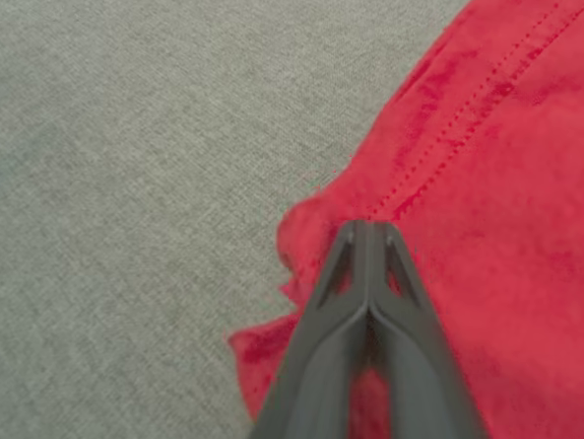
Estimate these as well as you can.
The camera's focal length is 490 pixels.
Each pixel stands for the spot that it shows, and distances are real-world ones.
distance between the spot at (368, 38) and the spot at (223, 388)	14.1 centimeters
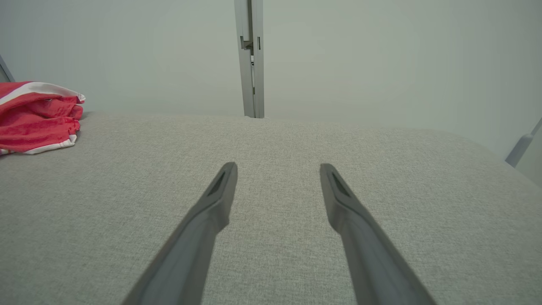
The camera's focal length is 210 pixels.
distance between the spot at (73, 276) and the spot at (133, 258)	5.3 centimeters
